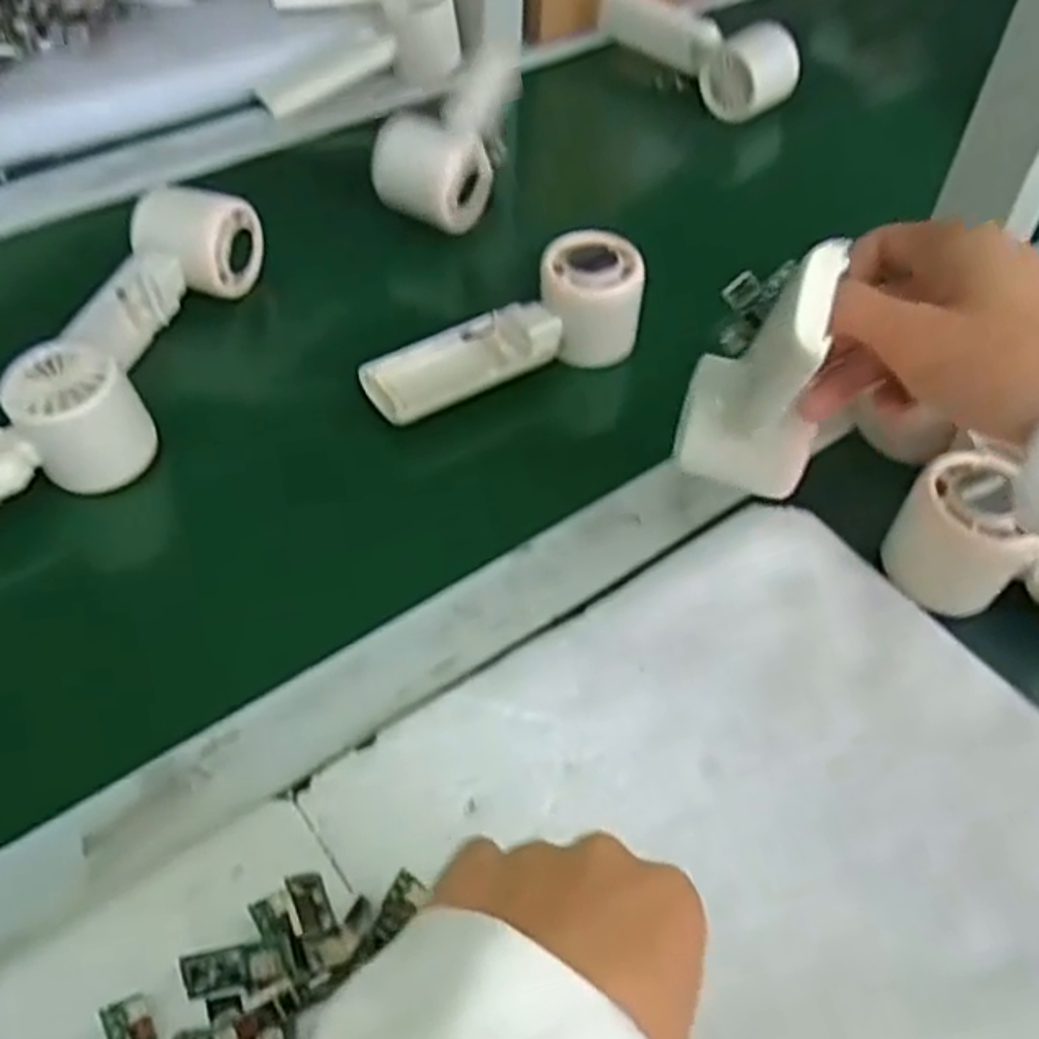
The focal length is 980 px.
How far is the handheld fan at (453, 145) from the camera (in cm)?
64.4
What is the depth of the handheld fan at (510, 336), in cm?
53.4
